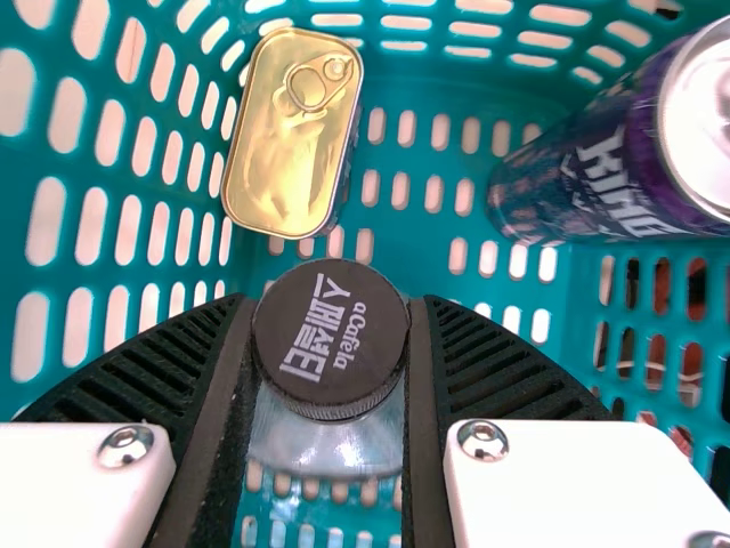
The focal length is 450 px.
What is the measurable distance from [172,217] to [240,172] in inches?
1.72

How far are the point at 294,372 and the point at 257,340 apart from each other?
1.2 centimetres

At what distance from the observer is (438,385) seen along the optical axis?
3.51 inches

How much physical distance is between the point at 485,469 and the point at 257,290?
22.3 centimetres

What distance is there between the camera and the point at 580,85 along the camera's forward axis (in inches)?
9.32

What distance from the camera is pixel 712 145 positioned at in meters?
0.114

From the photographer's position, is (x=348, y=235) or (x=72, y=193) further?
(x=348, y=235)

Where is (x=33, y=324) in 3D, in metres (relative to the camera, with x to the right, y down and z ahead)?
(-0.096, 0.017, 0.128)

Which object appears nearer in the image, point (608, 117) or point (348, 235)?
point (608, 117)

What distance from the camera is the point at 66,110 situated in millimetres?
130

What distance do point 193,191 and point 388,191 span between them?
0.367ft

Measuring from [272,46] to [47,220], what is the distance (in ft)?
0.451

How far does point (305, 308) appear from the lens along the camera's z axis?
0.368 ft

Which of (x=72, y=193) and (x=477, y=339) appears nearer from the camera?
(x=477, y=339)

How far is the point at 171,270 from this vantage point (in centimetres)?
19.4

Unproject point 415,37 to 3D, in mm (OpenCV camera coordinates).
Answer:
(26, -117, 225)

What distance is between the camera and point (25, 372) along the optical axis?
127 millimetres

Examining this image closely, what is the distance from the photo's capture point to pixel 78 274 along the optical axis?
0.143m

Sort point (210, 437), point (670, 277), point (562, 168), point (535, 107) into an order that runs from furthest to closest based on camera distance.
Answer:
point (535, 107)
point (670, 277)
point (562, 168)
point (210, 437)

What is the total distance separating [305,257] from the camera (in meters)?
0.268

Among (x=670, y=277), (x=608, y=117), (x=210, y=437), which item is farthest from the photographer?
(x=670, y=277)

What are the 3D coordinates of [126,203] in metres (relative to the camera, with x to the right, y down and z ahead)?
(-0.087, -0.023, 0.160)

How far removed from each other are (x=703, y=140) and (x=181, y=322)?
0.140 m
